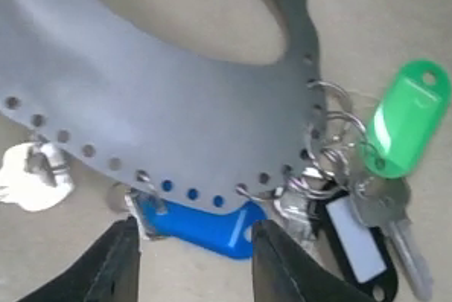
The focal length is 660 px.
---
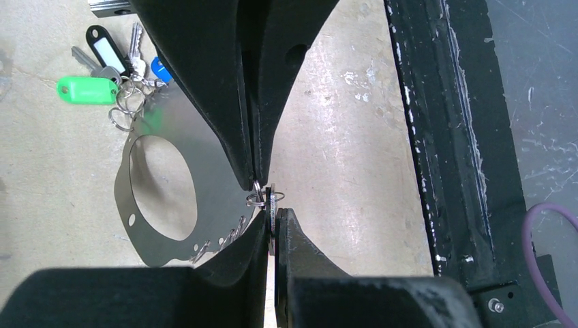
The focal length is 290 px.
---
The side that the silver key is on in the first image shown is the right.
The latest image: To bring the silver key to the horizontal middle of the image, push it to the right.
